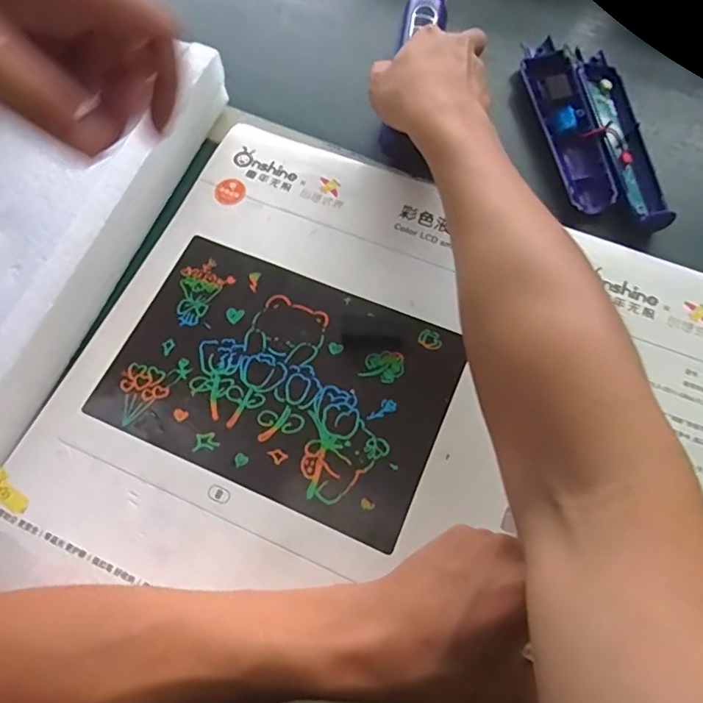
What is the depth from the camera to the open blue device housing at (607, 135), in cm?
42.0
